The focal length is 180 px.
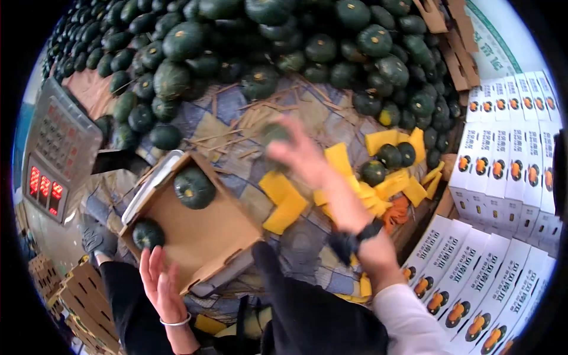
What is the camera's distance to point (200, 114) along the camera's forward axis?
0.417m

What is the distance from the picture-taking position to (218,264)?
36.3cm

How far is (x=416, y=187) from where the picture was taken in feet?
1.844

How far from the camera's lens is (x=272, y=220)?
468 mm

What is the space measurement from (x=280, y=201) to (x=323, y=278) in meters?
0.296

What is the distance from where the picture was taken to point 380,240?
0.909ft

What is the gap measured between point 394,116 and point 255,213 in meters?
0.514

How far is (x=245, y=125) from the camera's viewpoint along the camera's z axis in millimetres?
444

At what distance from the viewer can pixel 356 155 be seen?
51.9 centimetres

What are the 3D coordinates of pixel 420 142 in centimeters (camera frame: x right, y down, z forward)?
(46.5, -11.3, 52.5)

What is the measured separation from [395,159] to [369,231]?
294 millimetres

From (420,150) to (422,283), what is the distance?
0.462m

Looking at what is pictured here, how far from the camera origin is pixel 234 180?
1.505 feet

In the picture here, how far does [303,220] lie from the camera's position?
50.7 cm

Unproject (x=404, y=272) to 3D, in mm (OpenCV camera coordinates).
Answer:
(383, 333, 461)

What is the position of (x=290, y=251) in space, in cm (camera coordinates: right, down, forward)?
(-0.3, 20.2, 44.2)
